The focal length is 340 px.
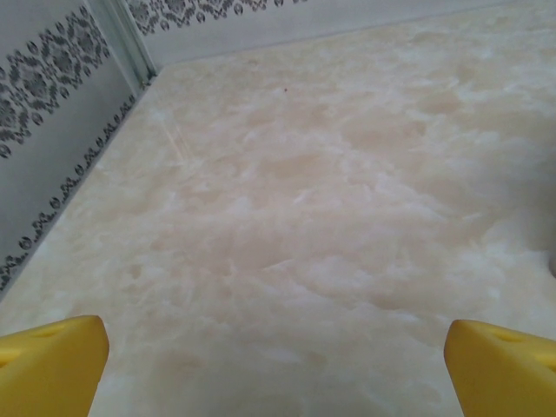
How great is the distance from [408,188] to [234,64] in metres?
0.324

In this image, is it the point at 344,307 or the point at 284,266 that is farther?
the point at 284,266

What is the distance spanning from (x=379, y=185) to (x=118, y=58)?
472 millimetres

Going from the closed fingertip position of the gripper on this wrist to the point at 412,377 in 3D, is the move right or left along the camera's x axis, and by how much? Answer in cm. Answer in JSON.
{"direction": "right", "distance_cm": 6.7}

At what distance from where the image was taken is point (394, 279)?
0.202m

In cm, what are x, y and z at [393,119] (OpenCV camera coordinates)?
(11.0, -8.3, 30.7)

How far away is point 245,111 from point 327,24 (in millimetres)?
229

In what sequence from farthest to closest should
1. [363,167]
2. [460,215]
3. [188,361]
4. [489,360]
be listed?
[363,167]
[460,215]
[188,361]
[489,360]

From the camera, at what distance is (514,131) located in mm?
263

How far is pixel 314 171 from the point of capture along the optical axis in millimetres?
282

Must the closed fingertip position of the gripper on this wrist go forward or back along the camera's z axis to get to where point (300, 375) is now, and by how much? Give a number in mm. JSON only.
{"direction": "forward", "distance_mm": 83}

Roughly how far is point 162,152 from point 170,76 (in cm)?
19.3

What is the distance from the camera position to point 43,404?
0.071 m

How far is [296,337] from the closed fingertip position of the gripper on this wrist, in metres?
0.105

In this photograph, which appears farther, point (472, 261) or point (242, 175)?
point (242, 175)

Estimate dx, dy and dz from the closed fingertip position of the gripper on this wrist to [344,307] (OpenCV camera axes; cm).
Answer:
(4.1, 2.1, 10.4)

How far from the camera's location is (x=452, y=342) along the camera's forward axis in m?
0.091

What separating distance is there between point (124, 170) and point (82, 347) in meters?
0.292

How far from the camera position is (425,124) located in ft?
0.960

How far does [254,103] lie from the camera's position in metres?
0.382

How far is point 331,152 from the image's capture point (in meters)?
0.295

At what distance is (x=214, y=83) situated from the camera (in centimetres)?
44.0

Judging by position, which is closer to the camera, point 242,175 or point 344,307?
point 344,307

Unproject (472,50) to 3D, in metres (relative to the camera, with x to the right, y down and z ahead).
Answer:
(0.212, -0.170, 0.358)

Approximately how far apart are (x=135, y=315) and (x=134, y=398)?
0.053m

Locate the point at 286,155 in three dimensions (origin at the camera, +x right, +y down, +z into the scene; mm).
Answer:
(12, -50, 306)

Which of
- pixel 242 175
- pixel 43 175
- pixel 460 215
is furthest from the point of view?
pixel 43 175
